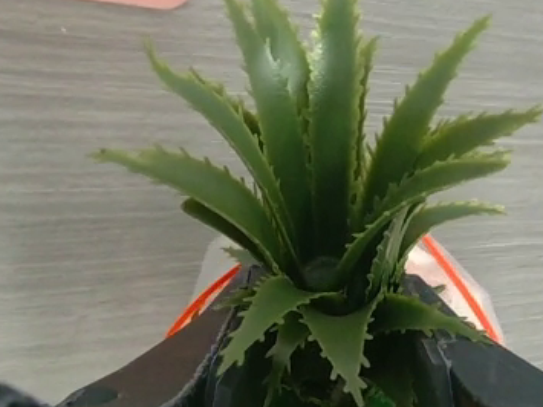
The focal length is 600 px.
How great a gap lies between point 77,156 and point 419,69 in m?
0.273

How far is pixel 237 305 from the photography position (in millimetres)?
121

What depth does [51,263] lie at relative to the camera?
1.281 feet

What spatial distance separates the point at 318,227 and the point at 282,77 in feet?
0.094

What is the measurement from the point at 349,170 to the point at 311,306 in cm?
2.6

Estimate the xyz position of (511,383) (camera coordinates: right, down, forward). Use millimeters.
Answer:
(33, 25, 79)

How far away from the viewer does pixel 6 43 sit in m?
0.399

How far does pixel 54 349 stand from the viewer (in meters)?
0.385

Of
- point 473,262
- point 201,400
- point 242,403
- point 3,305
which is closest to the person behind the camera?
point 201,400

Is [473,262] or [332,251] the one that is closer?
[332,251]

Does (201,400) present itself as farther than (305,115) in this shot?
No

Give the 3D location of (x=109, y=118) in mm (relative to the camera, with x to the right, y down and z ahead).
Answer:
(-105, -56, 411)

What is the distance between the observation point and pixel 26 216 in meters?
0.389

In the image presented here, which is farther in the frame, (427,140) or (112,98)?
(112,98)

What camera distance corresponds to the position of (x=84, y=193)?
40.1cm

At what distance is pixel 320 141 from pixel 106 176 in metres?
0.317

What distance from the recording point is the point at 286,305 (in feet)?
0.360

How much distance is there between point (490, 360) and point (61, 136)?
0.360m

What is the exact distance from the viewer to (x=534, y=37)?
53.1cm

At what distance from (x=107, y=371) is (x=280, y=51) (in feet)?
1.071

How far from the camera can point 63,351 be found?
0.386 m

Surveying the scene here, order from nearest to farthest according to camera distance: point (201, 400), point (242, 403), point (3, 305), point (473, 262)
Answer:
1. point (201, 400)
2. point (242, 403)
3. point (3, 305)
4. point (473, 262)

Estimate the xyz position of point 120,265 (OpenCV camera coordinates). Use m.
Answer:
(-0.097, 0.040, 0.402)
